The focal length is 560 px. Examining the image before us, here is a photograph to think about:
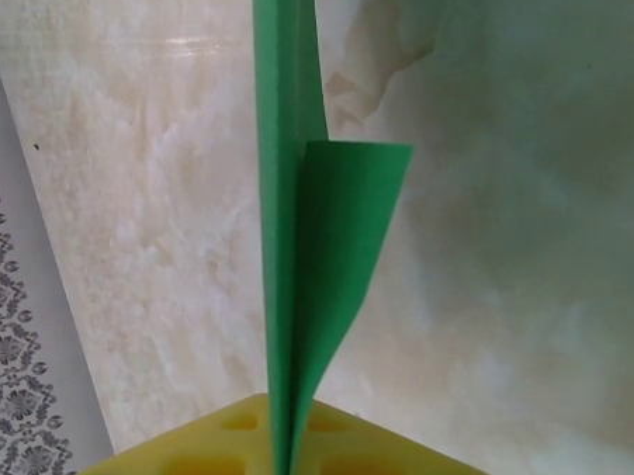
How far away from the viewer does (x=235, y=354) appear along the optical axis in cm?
28.9

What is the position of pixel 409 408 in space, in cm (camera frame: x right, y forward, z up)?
(3.1, 19.1, -5.8)

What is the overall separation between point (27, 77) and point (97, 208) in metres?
0.17

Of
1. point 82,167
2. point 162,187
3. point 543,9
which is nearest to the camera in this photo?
point 543,9

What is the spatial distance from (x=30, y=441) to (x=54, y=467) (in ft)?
0.11

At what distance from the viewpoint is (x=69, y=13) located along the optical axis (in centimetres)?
38.5

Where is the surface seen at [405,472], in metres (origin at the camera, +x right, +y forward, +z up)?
(0.011, 0.070, -0.029)

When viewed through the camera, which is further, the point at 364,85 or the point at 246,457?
the point at 364,85

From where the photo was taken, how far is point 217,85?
24.6cm

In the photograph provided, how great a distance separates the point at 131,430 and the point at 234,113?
1.171 ft

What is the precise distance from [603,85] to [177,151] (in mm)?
218

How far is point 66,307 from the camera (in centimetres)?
55.9

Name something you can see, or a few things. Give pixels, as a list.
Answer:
- paper (287, 162)

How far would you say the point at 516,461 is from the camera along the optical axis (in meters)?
0.16

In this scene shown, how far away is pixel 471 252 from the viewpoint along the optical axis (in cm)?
15.7

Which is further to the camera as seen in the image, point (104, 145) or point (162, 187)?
point (104, 145)

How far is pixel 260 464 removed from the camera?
0.07 meters

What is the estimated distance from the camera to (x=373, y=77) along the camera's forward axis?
6.77 inches
